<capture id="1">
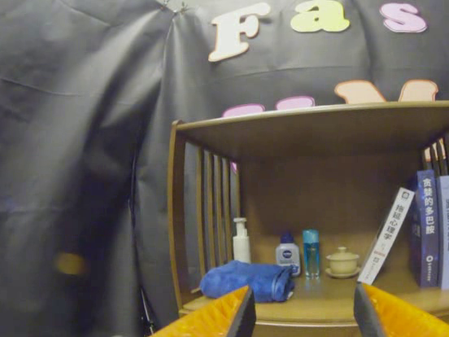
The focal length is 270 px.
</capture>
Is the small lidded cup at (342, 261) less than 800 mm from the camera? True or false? true
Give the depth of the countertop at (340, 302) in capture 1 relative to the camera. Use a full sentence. Relative to the camera, the countertop at (340, 302) in capture 1 sits at a depth of 385 mm.
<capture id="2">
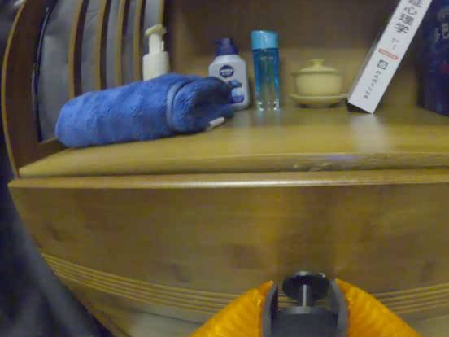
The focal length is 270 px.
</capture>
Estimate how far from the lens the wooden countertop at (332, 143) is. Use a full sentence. The camera's distance to the wooden countertop at (332, 143) comes out to 141 mm.
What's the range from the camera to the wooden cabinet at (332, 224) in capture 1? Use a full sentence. The estimated depth of the wooden cabinet at (332, 224) in capture 1 from the camera is 662 mm.
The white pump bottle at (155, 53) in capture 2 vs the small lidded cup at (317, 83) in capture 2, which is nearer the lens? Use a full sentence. Checking the white pump bottle at (155, 53) in capture 2 against the small lidded cup at (317, 83) in capture 2, the one with less depth is the small lidded cup.
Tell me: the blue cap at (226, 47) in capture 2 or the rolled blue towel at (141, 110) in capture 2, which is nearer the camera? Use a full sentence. Comparing the blue cap at (226, 47) in capture 2 and the rolled blue towel at (141, 110) in capture 2, the smaller distance from the camera belongs to the rolled blue towel.
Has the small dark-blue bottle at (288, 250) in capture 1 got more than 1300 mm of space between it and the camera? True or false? false
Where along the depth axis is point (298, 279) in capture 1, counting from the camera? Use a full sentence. The distance from the camera to point (298, 279) in capture 1 is 575 mm.
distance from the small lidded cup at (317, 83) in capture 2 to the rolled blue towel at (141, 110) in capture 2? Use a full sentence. A string stretched from the small lidded cup at (317, 83) in capture 2 to the rolled blue towel at (141, 110) in capture 2 would measure 241 mm.
